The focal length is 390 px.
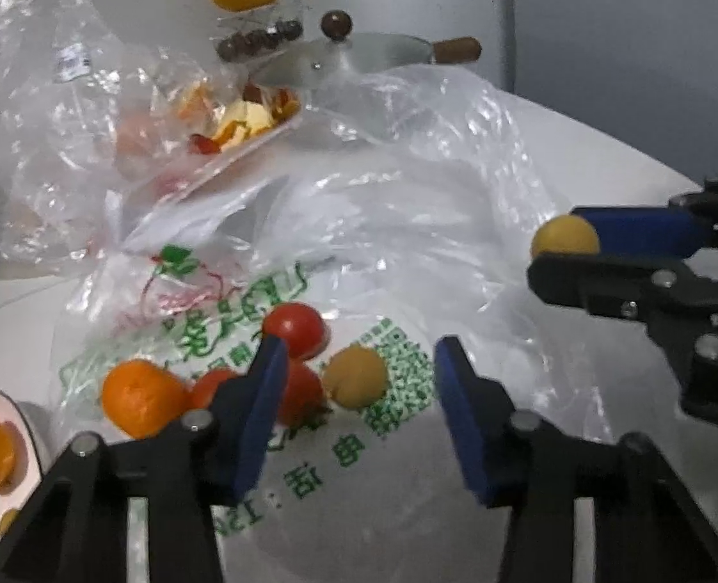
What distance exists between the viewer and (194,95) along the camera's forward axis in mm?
328

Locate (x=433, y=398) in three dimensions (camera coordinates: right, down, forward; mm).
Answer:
(31, 46, 161)

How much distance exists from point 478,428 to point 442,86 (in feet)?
0.539

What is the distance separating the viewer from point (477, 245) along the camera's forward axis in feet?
0.604

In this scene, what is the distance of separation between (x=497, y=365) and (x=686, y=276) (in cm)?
9.8

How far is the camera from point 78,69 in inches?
7.86

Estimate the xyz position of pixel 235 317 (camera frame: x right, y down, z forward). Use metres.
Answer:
(-0.066, 0.015, 0.203)

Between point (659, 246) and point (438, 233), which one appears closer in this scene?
point (659, 246)

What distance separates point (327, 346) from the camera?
18.6cm

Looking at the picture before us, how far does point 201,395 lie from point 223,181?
0.104 meters

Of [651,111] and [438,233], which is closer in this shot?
[438,233]

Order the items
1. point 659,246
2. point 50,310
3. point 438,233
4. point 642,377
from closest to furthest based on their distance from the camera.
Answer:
1. point 659,246
2. point 642,377
3. point 438,233
4. point 50,310

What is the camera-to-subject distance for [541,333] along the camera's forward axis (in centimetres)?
17.0

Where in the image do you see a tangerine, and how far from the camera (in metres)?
(144, 399), 0.137 metres

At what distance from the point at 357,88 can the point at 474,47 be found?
9.40 inches

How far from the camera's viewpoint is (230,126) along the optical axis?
0.312m

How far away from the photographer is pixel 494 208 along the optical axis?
171 mm

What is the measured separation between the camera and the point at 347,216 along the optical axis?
20.6cm
